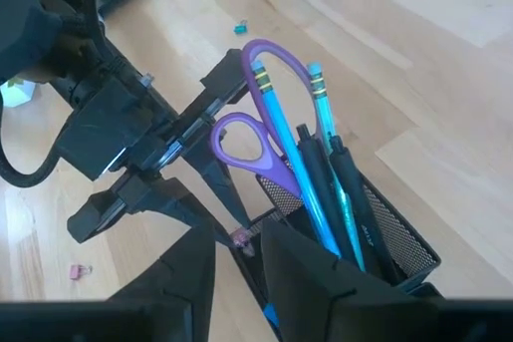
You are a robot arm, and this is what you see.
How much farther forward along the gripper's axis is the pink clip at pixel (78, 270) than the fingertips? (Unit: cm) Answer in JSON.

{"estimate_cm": 20.5}

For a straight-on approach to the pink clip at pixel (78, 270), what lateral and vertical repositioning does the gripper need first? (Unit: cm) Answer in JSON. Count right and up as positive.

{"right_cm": -16.5, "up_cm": -16.6}

